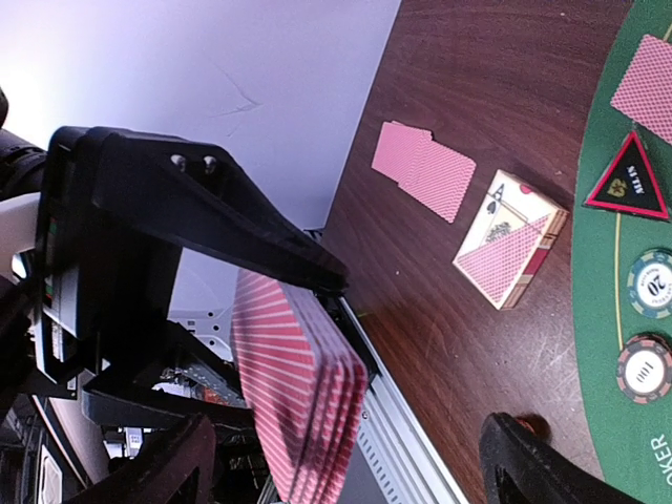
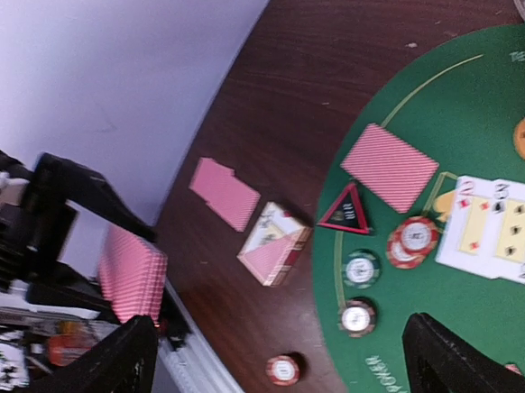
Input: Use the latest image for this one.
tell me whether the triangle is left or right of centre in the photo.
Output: right
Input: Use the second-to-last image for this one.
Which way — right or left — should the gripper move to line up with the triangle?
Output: right
